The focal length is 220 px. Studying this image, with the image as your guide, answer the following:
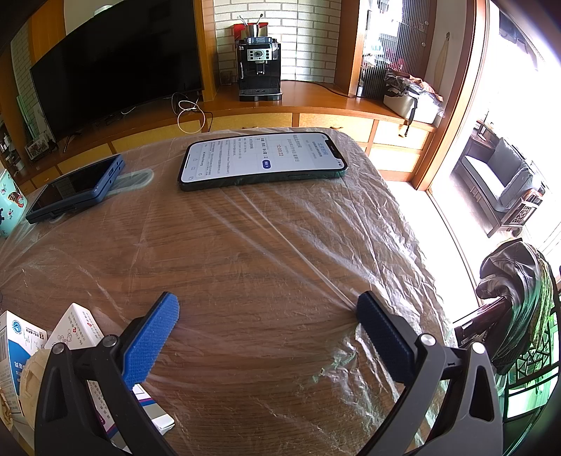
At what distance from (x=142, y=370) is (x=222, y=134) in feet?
0.722

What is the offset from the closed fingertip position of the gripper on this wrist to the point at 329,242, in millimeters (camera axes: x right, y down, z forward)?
(37, -32, 6)

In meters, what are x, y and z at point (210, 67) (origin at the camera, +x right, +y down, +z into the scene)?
(-0.321, -0.913, 0.871)

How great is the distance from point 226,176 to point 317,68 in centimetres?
155.4

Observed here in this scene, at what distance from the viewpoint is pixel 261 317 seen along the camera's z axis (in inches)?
4.28

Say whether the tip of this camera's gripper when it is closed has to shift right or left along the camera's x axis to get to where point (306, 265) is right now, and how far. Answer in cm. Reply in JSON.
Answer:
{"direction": "right", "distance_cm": 2.1}

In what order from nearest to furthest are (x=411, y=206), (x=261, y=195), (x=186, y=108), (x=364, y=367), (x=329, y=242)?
(x=364, y=367) → (x=329, y=242) → (x=261, y=195) → (x=186, y=108) → (x=411, y=206)

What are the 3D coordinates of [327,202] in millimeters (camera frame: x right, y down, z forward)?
(43, -25, 155)

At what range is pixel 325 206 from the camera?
0.153 m

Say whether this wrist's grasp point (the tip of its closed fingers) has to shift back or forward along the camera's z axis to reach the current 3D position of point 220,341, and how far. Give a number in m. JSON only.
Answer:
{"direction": "back", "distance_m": 0.029}

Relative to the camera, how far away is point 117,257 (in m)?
0.127

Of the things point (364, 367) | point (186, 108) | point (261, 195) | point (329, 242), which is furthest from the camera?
point (186, 108)

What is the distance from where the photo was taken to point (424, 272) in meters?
0.121

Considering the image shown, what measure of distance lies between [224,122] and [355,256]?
103.5 cm

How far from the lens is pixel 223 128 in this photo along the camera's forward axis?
3.198 ft

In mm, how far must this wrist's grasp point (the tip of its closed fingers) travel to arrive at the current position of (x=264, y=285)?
14

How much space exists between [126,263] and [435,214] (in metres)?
1.654

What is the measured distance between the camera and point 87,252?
12.9 centimetres

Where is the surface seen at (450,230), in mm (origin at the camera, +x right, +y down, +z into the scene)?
(1231, -39, 1095)

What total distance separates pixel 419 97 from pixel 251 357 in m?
1.379

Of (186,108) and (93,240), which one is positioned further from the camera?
(186,108)

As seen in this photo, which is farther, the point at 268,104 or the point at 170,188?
the point at 268,104

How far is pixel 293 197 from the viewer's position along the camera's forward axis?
0.158 m

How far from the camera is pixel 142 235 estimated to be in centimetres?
13.8

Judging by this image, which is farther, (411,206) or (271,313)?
(411,206)

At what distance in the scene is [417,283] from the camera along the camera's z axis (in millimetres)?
116

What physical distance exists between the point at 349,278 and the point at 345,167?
98 mm
